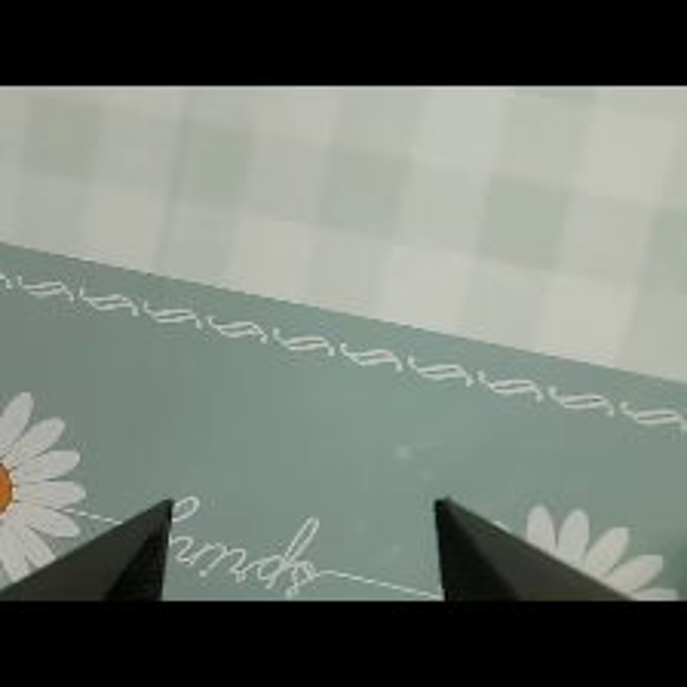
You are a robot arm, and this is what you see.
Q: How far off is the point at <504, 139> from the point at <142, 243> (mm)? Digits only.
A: 192
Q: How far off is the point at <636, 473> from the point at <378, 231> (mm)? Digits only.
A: 179
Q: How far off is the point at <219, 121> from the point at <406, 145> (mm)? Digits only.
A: 97
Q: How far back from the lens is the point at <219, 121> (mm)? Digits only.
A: 362
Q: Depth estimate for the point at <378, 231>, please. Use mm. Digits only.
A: 358
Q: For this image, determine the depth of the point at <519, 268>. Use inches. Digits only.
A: 13.8
